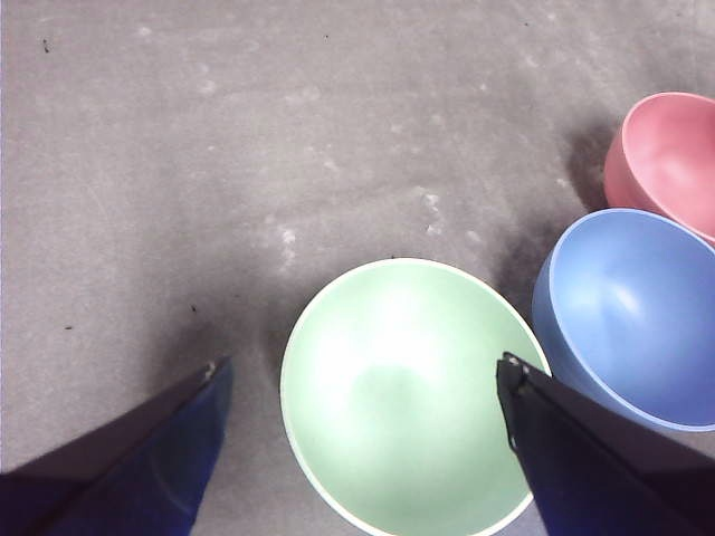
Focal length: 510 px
To end up at the blue bowl seen at (623, 302), does the green bowl seen at (393, 418) have to move farther from the camera or closer to it?
farther

Seen from the wrist camera, is moving the blue bowl seen at (623, 302) toward the green bowl seen at (393, 418) a move to the right or to the left?
left

